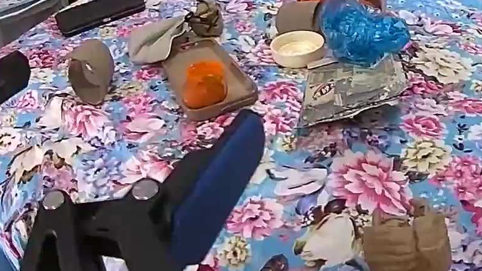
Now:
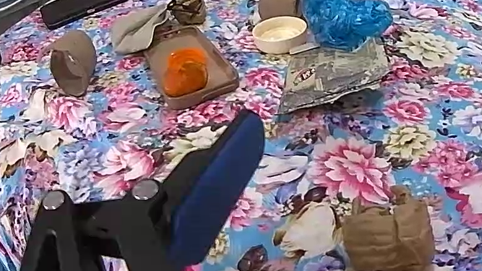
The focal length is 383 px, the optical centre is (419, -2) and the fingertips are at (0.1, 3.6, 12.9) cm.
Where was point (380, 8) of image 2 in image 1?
[398, 26]
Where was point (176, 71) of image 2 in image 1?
[195, 83]
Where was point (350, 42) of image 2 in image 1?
[368, 58]
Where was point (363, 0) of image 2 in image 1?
[381, 17]
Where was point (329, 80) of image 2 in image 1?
[348, 95]
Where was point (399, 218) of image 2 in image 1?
[418, 229]
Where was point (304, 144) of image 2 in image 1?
[323, 157]
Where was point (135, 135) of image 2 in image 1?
[155, 146]
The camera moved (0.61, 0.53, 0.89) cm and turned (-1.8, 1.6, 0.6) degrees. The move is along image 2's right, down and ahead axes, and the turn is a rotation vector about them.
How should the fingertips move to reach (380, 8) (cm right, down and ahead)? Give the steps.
In image 1: (398, 26)
Lens distortion: small
Corrected for the turn = (398, 26) rotated by (1.8, -1.6, -0.6) degrees = (388, 14)
Disparity in x = 388 - 380 = 8 px, too small to triangulate
Estimated depth ≈ 34.2 cm
Right of the camera = (x - centre x) × depth / focal length = (380 - 419) × 34.2 / 383 = -3.5 cm
Down from the camera = (y - centre y) × depth / focal length = (8 - (-2)) × 34.2 / 383 = 0.9 cm
Offset = (right, down, depth) - fingertips = (-3.5, 0.9, 34.2) - (0.1, 3.6, 12.9) = (-3.6, -2.7, 21.3) cm
Between the fingers? no
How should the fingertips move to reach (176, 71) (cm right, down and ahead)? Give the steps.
In image 1: (195, 83)
Lens distortion: too large to triangulate
Estimated depth ≈ 27.7 cm
Right of the camera ≈ -20.9 cm
Down from the camera ≈ 6.3 cm
Offset = (right, down, depth) - fingertips = (-20.9, 6.3, 27.7) - (0.1, 3.6, 12.9) = (-21.0, 2.7, 14.8) cm
Between the fingers? no
